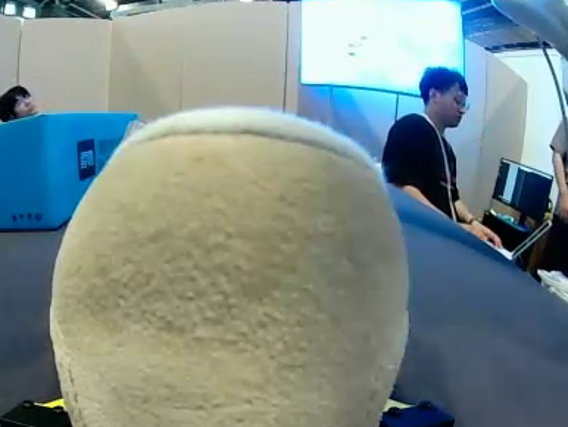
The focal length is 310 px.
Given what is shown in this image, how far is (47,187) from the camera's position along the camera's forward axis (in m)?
0.282

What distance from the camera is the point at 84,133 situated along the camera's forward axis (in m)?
0.360

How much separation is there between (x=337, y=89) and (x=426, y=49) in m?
0.744

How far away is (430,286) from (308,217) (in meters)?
0.274

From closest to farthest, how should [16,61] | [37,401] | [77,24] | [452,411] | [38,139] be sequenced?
1. [37,401]
2. [452,411]
3. [38,139]
4. [16,61]
5. [77,24]

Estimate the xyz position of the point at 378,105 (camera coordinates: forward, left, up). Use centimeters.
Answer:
(208.8, -69.8, 79.2)

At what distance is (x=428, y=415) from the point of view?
0.067 meters

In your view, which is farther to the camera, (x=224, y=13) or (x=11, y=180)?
(x=224, y=13)

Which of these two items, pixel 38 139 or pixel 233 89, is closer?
pixel 38 139

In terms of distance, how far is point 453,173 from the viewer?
1.329 metres

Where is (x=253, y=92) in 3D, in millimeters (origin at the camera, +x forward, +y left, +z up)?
(2195, 191, 911)

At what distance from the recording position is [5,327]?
13.2cm

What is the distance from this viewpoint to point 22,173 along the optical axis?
26.6cm

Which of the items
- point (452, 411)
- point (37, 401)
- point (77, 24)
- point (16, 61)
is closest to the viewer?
point (37, 401)

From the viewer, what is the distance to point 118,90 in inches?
90.19

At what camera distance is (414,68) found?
156.8cm

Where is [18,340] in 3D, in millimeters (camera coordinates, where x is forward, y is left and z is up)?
(126, 160, -71)

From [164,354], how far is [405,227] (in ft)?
1.507

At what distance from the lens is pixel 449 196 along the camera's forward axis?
4.073 ft

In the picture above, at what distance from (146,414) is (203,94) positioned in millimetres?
2464

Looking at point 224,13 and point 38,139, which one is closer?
point 38,139

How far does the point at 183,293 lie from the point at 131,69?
110.59 inches

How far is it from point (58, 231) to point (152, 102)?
2355 millimetres
